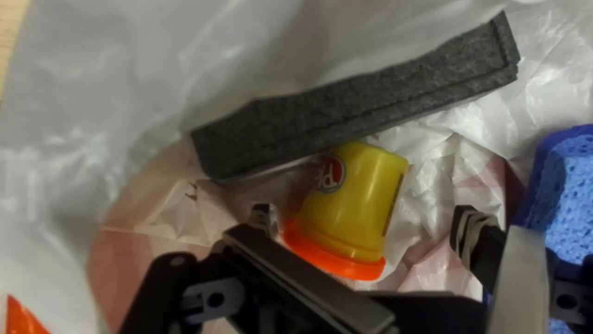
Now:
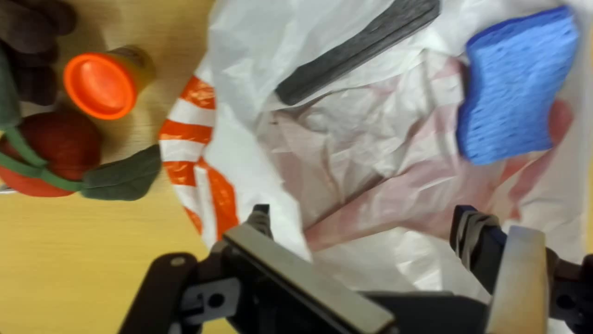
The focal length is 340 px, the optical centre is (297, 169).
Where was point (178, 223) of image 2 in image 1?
out of view
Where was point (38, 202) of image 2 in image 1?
out of view
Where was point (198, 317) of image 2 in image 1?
on the gripper
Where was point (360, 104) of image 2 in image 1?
hidden
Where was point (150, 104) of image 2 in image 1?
out of view
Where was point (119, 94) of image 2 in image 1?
out of view
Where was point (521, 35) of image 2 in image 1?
out of view
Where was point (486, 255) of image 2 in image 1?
on the gripper
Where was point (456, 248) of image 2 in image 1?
on the gripper
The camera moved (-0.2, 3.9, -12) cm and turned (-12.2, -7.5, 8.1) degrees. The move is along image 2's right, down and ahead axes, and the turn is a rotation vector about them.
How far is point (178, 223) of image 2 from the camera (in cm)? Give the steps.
Match in image 1: out of view, so can't triangulate
Depth by eye ≈ 41.6 cm
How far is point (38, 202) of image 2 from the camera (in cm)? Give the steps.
Match in image 1: out of view, so can't triangulate
Depth by eye ≈ 41.0 cm
